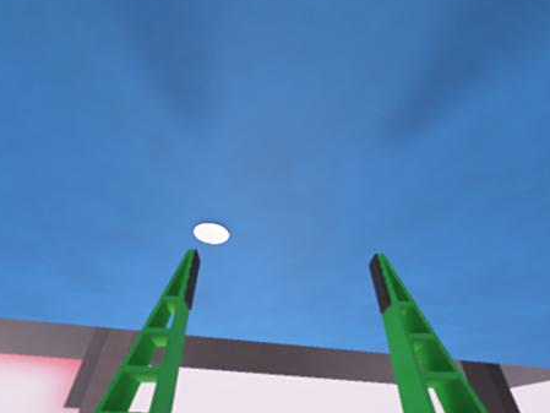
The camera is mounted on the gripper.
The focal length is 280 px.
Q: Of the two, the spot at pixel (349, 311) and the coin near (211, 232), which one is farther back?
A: The spot at pixel (349, 311).
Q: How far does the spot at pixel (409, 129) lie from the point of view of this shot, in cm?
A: 13 centimeters.
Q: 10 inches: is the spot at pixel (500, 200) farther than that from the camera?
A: No.
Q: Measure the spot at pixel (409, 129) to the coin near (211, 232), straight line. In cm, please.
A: 13 centimeters.
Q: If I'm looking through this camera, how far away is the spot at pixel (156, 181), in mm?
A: 161 millimeters.
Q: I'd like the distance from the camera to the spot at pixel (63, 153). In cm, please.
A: 15 centimeters.
